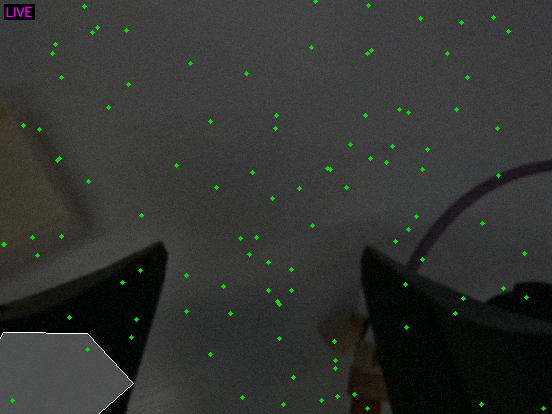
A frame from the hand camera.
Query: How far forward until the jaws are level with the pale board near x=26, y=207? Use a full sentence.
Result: Ignoring sideways offset, the pale board near x=26, y=207 is ahead of the fingertips along the approach axis by 12.7 cm.
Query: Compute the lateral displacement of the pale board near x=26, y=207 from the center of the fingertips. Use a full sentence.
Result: Centering the tool tip on the pale board near x=26, y=207 calls for a sideways translation of 24.2 cm to the left.
